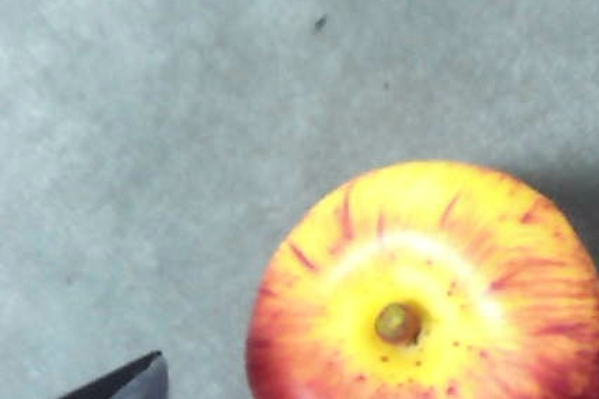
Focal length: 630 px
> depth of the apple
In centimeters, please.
10.3 cm
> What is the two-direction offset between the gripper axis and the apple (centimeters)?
right 0.6 cm, up 2.0 cm
